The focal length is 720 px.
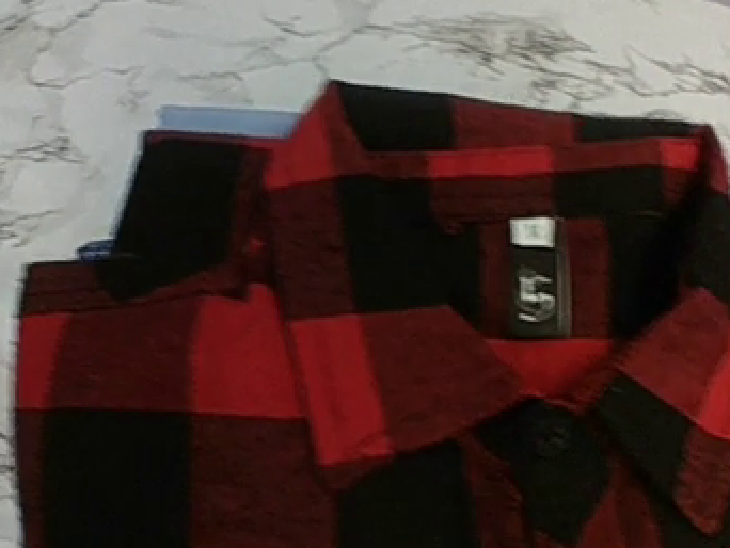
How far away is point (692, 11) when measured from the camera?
41.2cm

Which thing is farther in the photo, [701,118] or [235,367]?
[701,118]

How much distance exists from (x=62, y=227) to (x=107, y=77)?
0.266 ft

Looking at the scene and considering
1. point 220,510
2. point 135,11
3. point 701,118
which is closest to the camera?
point 220,510

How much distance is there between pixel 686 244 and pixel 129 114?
0.858 feet

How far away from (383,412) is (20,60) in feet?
0.94

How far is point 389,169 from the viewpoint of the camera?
0.21 metres

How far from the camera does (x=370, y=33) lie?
0.37 m

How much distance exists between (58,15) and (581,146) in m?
0.29

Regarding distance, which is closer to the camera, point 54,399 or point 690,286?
point 54,399

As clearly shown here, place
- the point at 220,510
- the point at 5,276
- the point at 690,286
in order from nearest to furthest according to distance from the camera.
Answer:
the point at 220,510 → the point at 690,286 → the point at 5,276

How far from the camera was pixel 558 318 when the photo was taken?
19.9 centimetres

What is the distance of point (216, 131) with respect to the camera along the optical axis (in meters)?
0.25

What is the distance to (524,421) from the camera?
184 millimetres

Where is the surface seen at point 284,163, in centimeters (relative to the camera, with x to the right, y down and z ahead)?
(-2.3, -3.1, 20.2)

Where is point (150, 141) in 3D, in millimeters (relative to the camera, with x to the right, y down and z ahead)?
(-71, -42, 226)

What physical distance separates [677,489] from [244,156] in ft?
0.52

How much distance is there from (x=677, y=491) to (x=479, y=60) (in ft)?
0.86

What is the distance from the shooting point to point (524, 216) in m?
0.21

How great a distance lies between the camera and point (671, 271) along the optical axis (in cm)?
20.0

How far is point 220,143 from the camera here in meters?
0.22

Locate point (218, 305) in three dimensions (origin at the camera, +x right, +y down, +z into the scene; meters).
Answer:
(-0.038, 0.008, 0.186)
